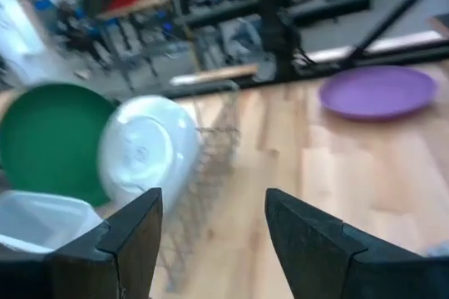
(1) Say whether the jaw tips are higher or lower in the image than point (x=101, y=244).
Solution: higher
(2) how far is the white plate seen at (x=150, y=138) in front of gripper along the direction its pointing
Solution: 0.340 meters
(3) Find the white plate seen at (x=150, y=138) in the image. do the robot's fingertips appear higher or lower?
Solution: lower
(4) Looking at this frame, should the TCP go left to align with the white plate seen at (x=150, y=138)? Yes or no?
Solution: yes
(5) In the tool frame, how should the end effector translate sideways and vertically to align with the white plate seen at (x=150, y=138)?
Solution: 0.079 meters to the left and 0.078 meters down
